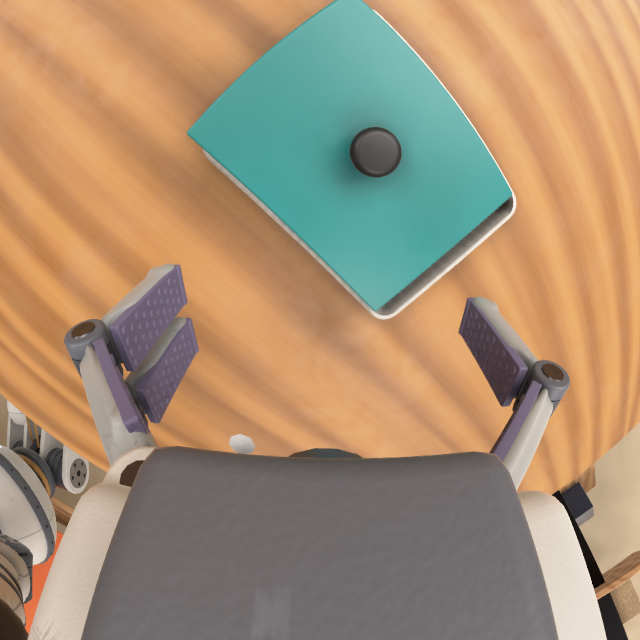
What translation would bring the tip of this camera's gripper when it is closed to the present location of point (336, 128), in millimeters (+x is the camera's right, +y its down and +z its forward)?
(5, -82, -9)

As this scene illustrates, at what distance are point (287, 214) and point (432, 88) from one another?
0.307ft

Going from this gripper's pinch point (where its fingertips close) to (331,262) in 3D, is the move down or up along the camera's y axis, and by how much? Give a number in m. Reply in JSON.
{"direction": "up", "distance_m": 0.025}

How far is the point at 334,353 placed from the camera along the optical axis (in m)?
0.221

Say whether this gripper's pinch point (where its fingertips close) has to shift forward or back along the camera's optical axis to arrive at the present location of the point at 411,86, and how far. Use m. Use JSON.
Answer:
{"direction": "back", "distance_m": 0.018}

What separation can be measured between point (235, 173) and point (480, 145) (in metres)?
0.120

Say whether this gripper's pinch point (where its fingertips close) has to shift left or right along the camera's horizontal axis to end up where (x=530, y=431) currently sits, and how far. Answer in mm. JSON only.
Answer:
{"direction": "right", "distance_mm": 52}

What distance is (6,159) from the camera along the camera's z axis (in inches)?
4.88

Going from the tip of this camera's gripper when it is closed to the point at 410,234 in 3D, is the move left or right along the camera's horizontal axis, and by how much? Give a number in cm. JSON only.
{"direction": "right", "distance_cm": 4.3}

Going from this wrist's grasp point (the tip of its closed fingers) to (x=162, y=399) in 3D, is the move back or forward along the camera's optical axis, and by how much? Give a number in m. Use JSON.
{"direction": "back", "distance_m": 0.024}

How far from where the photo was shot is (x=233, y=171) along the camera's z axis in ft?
0.428

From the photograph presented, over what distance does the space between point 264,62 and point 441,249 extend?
12.6 cm

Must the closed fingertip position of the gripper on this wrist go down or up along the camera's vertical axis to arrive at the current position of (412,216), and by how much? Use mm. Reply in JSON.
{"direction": "up", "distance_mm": 47}

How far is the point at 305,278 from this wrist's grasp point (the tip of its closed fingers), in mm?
64

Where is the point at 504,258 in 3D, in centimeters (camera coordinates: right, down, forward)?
(12.8, -4.3, 19.3)

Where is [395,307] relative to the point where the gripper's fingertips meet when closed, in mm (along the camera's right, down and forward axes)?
(41, -4, 48)

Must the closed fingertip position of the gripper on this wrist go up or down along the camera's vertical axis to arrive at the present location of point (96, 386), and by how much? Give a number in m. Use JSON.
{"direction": "down", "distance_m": 0.019}

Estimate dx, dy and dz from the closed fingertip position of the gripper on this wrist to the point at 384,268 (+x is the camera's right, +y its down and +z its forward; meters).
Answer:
(0.030, -0.023, 0.027)

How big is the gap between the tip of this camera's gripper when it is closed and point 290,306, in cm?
7.1

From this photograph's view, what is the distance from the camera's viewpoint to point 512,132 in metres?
0.149
